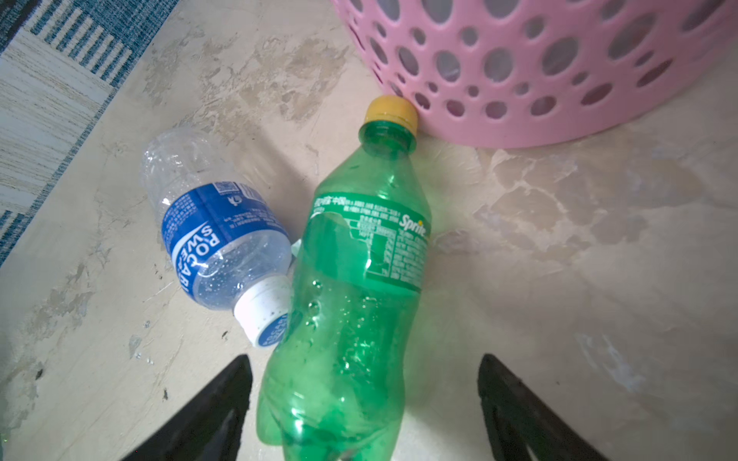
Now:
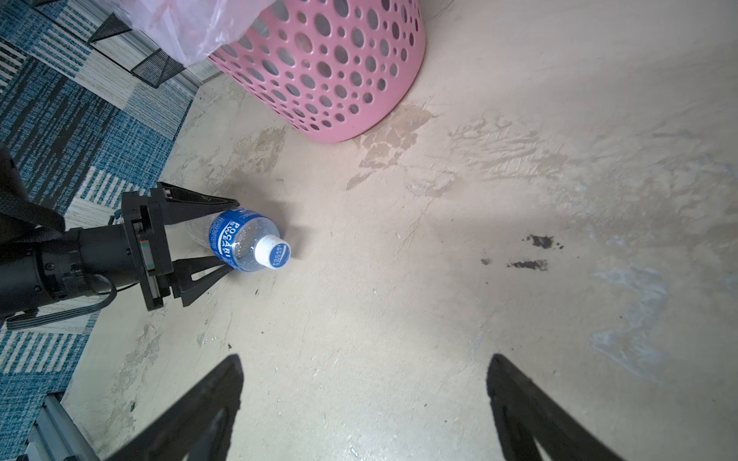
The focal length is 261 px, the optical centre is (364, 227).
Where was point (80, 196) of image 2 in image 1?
[30, 29]
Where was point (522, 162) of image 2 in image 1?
out of view
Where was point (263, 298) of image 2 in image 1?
[231, 355]
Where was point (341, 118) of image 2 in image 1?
[494, 110]
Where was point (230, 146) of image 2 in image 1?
[253, 42]
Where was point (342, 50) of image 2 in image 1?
out of view
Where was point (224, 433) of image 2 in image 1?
on the gripper
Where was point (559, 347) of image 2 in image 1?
out of view
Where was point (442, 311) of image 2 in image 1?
out of view
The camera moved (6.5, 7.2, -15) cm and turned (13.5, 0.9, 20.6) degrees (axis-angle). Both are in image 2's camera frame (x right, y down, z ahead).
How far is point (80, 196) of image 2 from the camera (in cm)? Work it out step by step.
Same point in image 1: (30, 29)
Lens distortion: small, but non-square pixels can throw off triangulation
Depth by eye ≈ 54.7 cm
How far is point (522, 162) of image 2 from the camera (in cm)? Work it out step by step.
Same point in image 1: out of view, so can't triangulate
Depth by eye ≈ 20.8 cm
